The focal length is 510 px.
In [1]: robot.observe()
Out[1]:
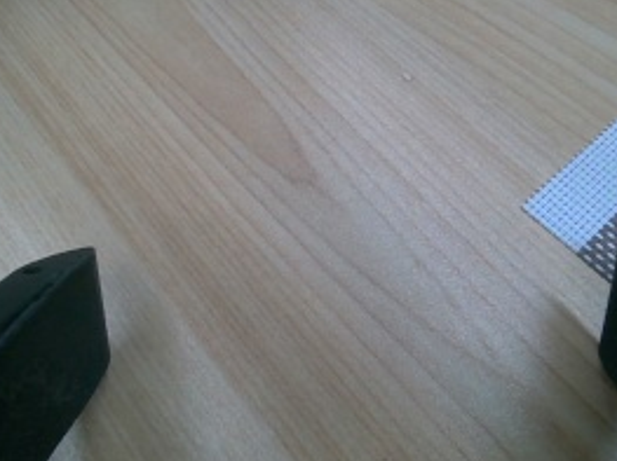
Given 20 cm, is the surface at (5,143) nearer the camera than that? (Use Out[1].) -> yep
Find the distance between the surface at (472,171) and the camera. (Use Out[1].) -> approx. 11.3 cm
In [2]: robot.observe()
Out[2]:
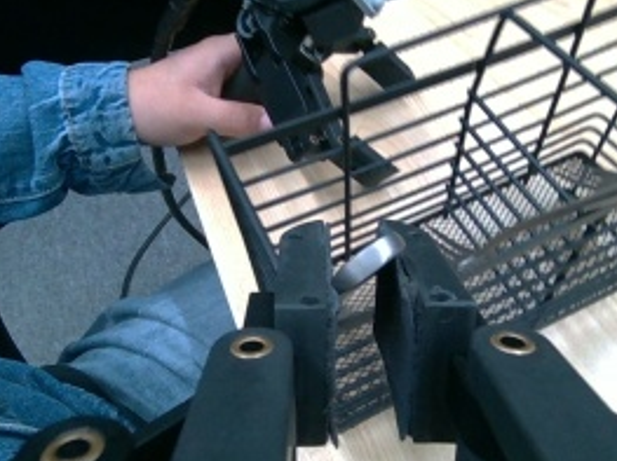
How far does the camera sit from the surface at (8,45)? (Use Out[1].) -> approx. 13.0 cm
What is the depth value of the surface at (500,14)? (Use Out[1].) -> approx. 13.5 cm
